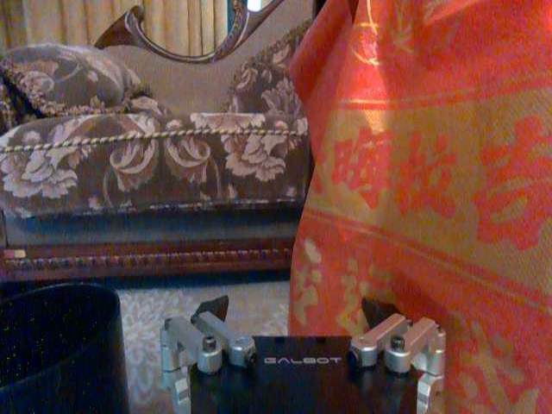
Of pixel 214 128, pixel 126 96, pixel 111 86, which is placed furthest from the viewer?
pixel 126 96

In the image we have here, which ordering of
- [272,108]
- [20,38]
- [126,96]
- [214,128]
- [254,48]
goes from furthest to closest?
[20,38], [254,48], [272,108], [126,96], [214,128]

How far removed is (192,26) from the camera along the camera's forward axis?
214.3 cm

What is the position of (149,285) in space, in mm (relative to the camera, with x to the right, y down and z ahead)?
(-464, 197, 1005)

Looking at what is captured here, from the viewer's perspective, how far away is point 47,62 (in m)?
0.89

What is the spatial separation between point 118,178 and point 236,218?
36.8 centimetres

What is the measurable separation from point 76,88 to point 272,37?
3.687 ft

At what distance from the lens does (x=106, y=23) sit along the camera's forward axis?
6.968 ft

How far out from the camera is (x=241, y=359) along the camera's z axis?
13.4cm

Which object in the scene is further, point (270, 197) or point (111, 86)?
point (111, 86)

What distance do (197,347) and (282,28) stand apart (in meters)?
1.80

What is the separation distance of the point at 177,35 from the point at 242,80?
1.07 m

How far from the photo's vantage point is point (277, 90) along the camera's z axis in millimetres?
1430

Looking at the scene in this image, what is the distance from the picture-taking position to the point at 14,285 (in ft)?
3.04

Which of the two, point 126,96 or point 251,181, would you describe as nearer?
point 251,181

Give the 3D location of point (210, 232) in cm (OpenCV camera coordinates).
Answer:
(-23.7, 5.0, 96.8)

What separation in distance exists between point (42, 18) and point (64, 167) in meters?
1.99

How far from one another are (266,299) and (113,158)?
576mm

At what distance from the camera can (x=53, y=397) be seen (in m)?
0.35

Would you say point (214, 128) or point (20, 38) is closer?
point (214, 128)

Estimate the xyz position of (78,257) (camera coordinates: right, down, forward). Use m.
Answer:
(-0.646, 0.108, 0.899)

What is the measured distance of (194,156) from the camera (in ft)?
2.73

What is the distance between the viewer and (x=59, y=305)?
506 millimetres
